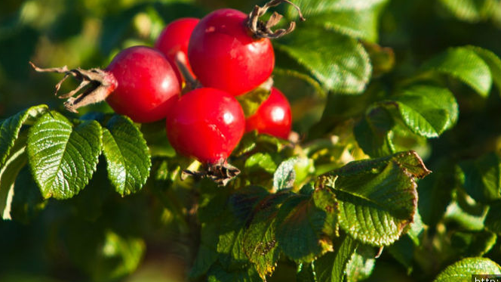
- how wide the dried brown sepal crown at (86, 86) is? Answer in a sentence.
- It measures about 1.2 centimetres.
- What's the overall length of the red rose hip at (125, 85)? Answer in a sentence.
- It measures roughly 4.3 centimetres.
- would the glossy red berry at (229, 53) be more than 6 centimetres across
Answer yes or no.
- no
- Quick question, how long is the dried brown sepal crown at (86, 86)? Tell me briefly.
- Probably 2.5 centimetres.
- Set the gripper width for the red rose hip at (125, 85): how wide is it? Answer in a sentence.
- I'd say 1.9 centimetres.
